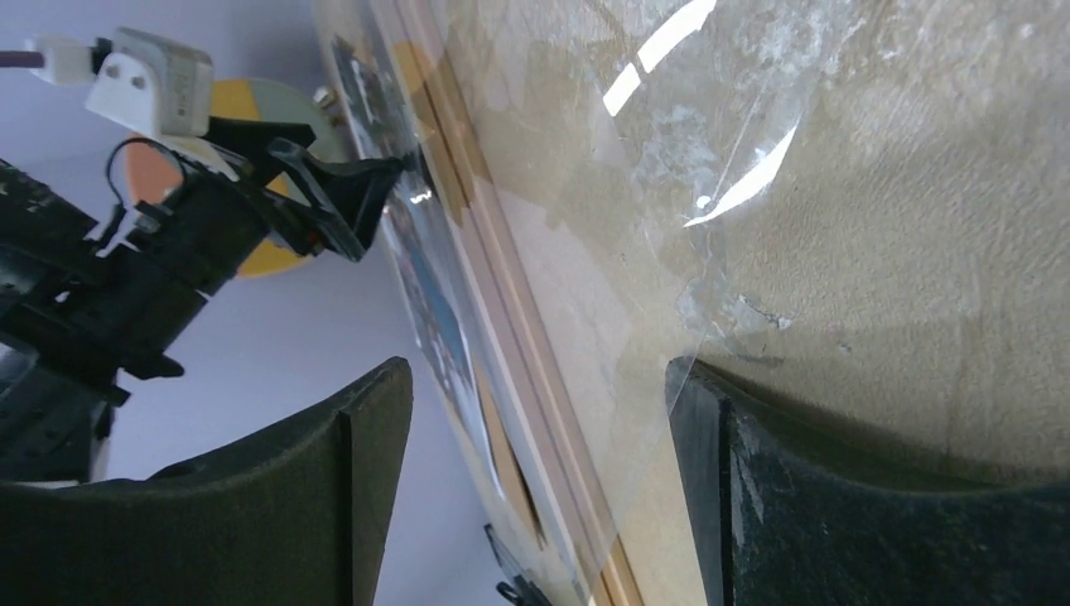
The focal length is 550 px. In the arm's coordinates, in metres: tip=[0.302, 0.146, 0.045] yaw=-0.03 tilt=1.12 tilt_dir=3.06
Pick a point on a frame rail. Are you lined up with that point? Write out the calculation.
Frame rail: at (505, 291)
Going straight down, the gripper lands at: (647, 325)
Error right in the picture ~ -0.099 m
Error up in the picture ~ -0.076 m, ignoring height (the point only appears above the landing spot because of the viewpoint)
Picture right, in the arm's axes = (cos(yaw), sin(yaw)) = (cos(-0.03), sin(-0.03)) = (1.000, -0.030)
Picture up, in the arm's axes = (-sin(yaw), cos(yaw)) = (0.030, 1.000)
Move = error right * picture right + error up * picture up = -0.099 * (1.000, -0.030) + (-0.076) * (0.030, 1.000) = (-0.101, -0.073) m
Goal = tip + move = (0.302, 0.146) + (-0.101, -0.073) = (0.201, 0.073) m
Distance to move = sqrt((-0.101)**2 + (-0.073)**2) = 0.125 m
Lined up (within 0.02 m)? 0.125 >= 0.02, so no
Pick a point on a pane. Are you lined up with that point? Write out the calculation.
Pane: at (707, 126)
Going straight down, the gripper lands at: (647, 325)
Error right in the picture ~ 0.005 m
Error up in the picture ~ 0.065 m
Picture right, in the arm's axes = (cos(yaw), sin(yaw)) = (cos(-0.03), sin(-0.03)) = (1.000, -0.030)
Picture up, in the arm's axes = (-sin(yaw), cos(yaw)) = (0.030, 1.000)
Move = error right * picture right + error up * picture up = 0.005 * (1.000, -0.030) + 0.065 * (0.030, 1.000) = (0.007, 0.065) m
Goal = tip + move = (0.302, 0.146) + (0.007, 0.065) = (0.309, 0.211) m
Distance to move = sqrt(0.007**2 + 0.065**2) = 0.065 m
Lined up (within 0.02 m)? 0.065 >= 0.02, so no
